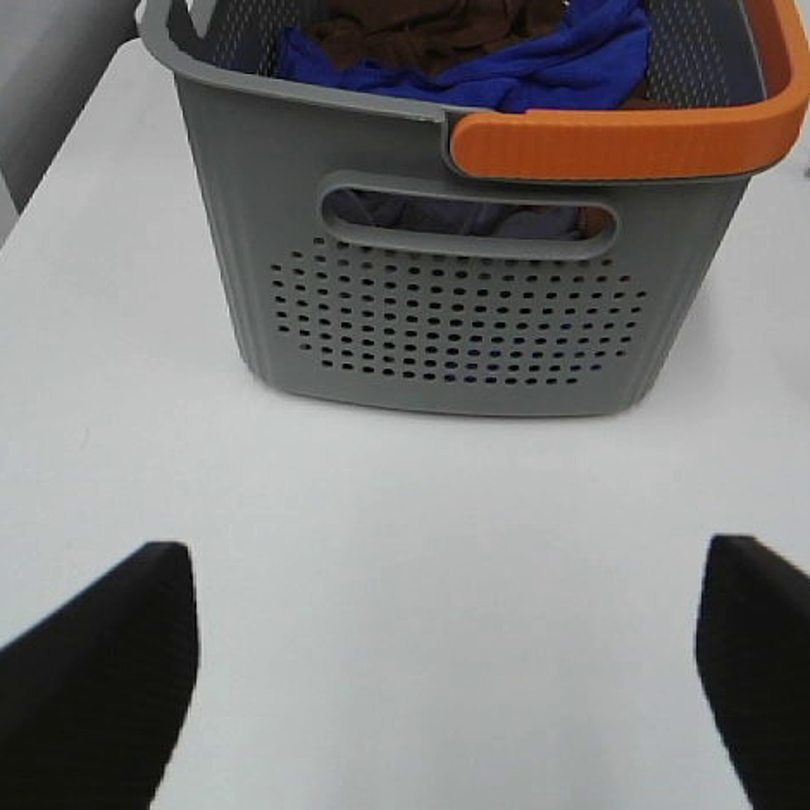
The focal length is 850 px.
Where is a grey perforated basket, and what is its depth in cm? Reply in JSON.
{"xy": [352, 314], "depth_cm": 39.3}
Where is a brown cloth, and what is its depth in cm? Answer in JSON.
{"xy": [428, 35], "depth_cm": 60.1}
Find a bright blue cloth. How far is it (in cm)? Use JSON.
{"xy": [590, 64], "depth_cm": 56.2}
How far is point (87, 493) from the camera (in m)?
0.41
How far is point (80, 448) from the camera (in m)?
0.43
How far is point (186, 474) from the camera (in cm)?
42.3
